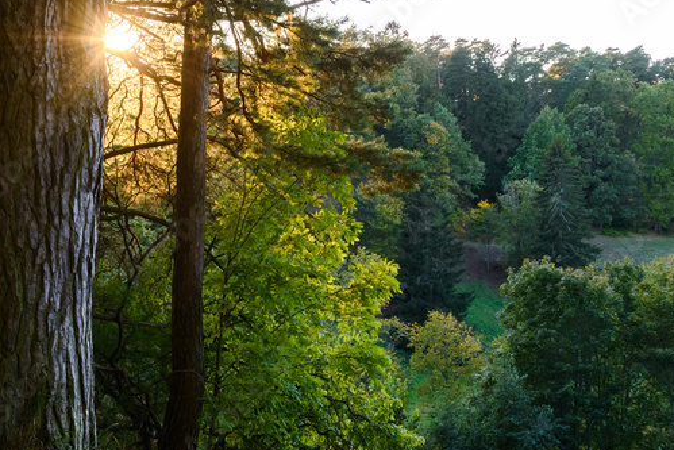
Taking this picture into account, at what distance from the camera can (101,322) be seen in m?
9.77

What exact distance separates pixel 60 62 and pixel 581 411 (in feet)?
80.1

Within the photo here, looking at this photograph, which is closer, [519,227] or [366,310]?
[366,310]

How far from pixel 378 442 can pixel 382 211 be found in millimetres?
27656

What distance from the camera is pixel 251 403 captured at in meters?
9.49

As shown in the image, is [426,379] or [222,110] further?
[426,379]

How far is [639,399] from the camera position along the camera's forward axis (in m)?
26.9

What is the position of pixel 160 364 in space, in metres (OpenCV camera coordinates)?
(-2.13, 1.67, 9.53)

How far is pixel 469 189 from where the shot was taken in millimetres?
58663

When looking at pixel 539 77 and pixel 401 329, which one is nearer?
pixel 401 329

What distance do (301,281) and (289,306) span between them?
345 mm

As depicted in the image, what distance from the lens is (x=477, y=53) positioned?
66.2m

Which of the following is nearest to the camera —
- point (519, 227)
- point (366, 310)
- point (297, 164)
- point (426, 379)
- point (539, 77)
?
point (297, 164)

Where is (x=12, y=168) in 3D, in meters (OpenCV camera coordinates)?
(-1.90, -0.33, 4.61)

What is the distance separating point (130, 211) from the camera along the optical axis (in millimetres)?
8708

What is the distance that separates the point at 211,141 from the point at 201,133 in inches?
31.4

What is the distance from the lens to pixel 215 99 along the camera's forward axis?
29.4ft

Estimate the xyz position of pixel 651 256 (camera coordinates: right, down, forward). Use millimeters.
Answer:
(20742, 2030, 52649)

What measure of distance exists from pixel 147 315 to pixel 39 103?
221 inches

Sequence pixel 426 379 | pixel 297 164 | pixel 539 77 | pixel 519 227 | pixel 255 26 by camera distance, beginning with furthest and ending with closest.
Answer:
pixel 539 77 → pixel 519 227 → pixel 426 379 → pixel 297 164 → pixel 255 26

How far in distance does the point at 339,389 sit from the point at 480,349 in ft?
81.0

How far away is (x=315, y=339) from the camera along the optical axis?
35.5ft

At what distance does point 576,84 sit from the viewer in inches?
2757
